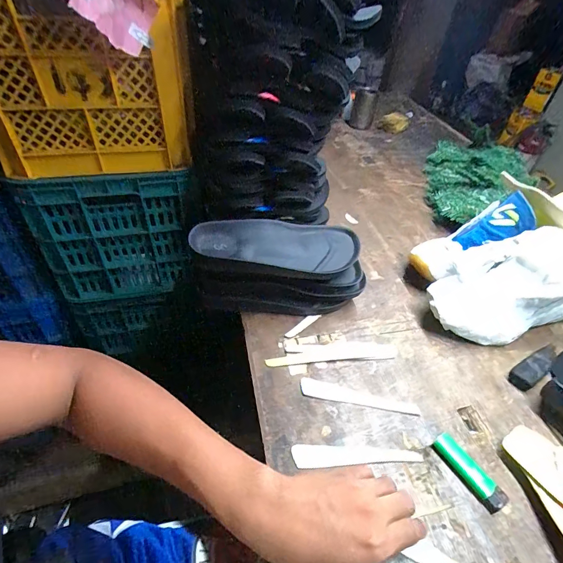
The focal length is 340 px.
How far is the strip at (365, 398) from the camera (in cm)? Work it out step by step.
Endpoints: (300, 385), (420, 414)
True span ≈ 15.9 cm
Span in the image = sqrt((420 - 300)^2 + (414 - 385)^2) = 123 px
Depth = focal length * true span / span in the image = 340 * 15.9 / 123 = 44.0 cm
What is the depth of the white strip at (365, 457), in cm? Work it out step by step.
Endpoints: (292, 456), (423, 457)
True span ≈ 14.6 cm
Span in the image = sqrt((423 - 292)^2 + (457 - 456)^2) = 131 px
Depth = focal length * true span / span in the image = 340 * 14.6 / 131 = 37.9 cm
